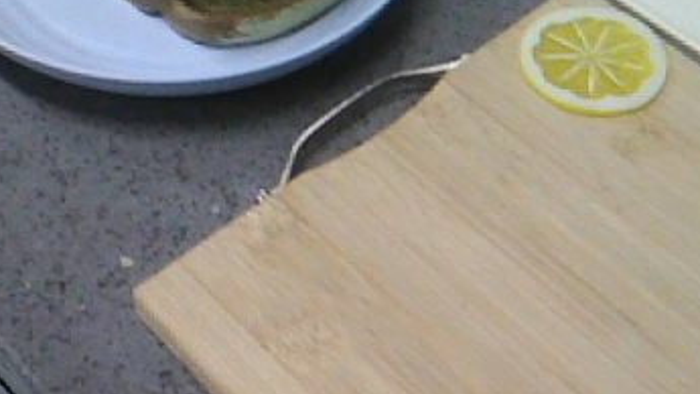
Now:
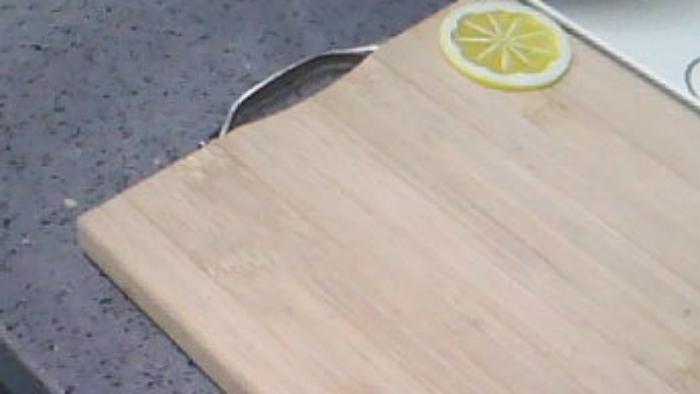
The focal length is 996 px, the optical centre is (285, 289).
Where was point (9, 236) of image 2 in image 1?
[65, 302]
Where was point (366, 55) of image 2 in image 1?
[438, 78]
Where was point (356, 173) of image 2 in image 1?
[425, 224]
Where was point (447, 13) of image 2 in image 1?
[529, 23]
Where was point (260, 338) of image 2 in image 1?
out of view
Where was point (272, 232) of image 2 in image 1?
[337, 298]
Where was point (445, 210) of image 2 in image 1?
[522, 265]
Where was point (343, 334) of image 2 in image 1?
out of view
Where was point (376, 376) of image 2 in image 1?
out of view
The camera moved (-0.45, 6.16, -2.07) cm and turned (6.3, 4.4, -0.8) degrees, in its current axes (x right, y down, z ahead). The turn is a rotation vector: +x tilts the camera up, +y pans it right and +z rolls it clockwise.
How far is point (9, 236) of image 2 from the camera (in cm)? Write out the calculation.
In image 1: (65, 302)
Lens distortion: small
Without the rotation = (65, 302) rotated by (-6.3, -4.4, 0.8) degrees = (-20, 410)
Disparity in y = 410 - 236 = 174 px
Pixels from centre = 410 - 289 = 121 px
Depth = (focal length * move down - pixels from centre * move ahead) / disparity = (996 * 6.16 - 121 * (-2.07)) / 174 = (6135.36 - (-250.47)) / 174 = 6385.83 / 174 = 36.7 cm
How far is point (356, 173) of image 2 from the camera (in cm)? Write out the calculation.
In image 1: (425, 224)
Lens distortion: small
Without the rotation = (425, 224) rotated by (-6.3, -4.4, 0.8) degrees = (348, 335)
Disparity in y = 335 - 173 = 162 px
Pixels from centre = 335 - 289 = 46 px
Depth = (focal length * move down - pixels from centre * move ahead) / disparity = (996 * 6.16 - 46 * (-2.07)) / 162 = (6135.36 - (-95.22)) / 162 = 6230.58 / 162 = 38.5 cm
